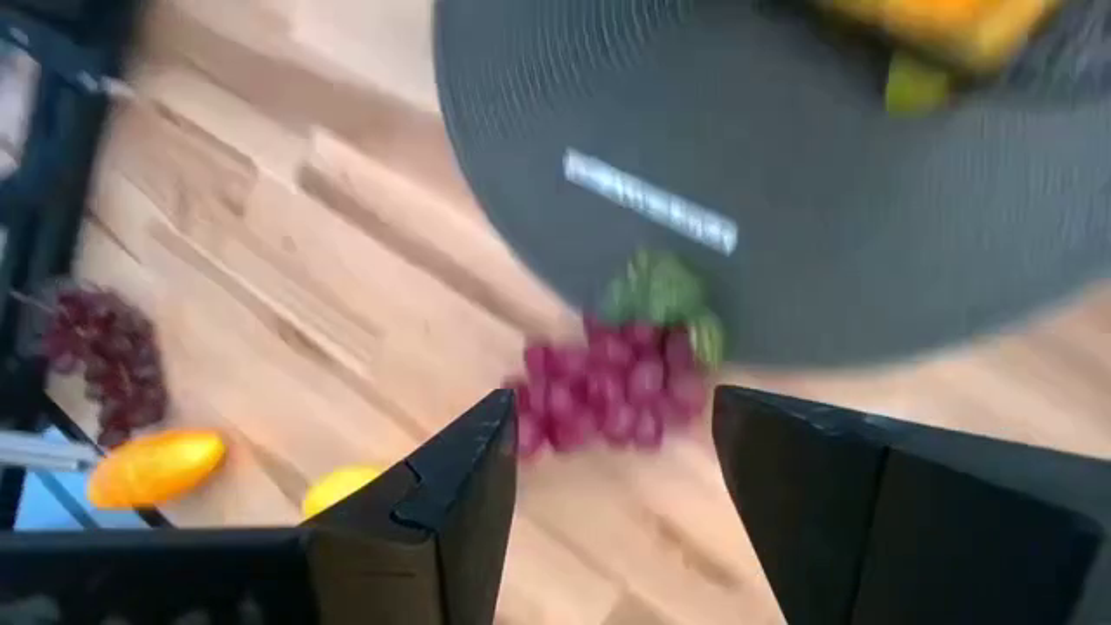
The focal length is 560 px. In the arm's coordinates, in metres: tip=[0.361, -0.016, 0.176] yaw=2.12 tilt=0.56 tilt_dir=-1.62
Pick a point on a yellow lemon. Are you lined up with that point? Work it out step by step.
Yellow lemon: pixel (322, 492)
Spot straight below the gripper: (761, 334)
Offset right in the image ≈ -0.243 m
Offset up in the image ≈ -0.104 m
Image right, in the arm's axes = (cos(yaw), sin(yaw)) = (cos(2.12), sin(2.12)) = (-0.522, 0.853)
Image up, in the arm's axes = (-sin(yaw), cos(yaw)) = (-0.853, -0.522)
Move = offset right × image right + offset up × image up = -0.243 × (-0.522, 0.853) + (-0.104) × (-0.853, -0.522) = (0.216, -0.153) m
New position = tip + move = (0.361, -0.016) + (0.216, -0.153) = (0.577, -0.169) m
Length of the move = √(0.216² + (-0.153)²) = 0.265 m
Lined up (within 0.02 m)? 0.265 ≥ 0.02, so no
